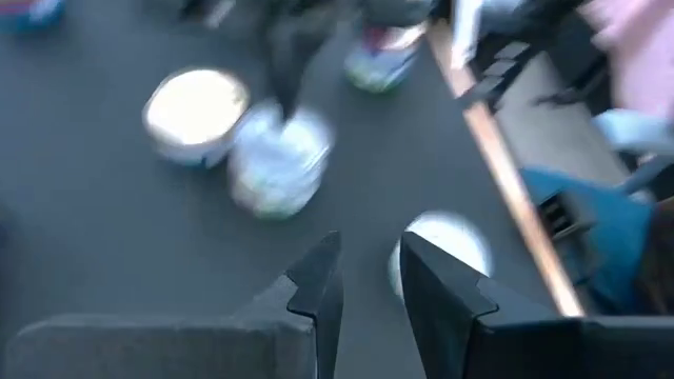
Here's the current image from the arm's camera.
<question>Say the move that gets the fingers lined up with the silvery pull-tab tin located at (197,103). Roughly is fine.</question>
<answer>The move is 151 millimetres to the left and 24 millimetres up.</answer>
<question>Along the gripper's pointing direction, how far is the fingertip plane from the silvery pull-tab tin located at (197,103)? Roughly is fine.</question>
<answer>Looks like 247 millimetres.</answer>
